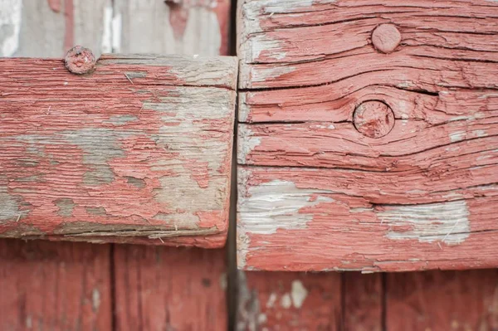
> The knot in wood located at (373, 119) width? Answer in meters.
0.015 m
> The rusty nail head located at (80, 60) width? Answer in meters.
0.011 m
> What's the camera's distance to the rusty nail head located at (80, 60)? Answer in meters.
0.193 m
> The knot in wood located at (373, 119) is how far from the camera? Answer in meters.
0.198 m
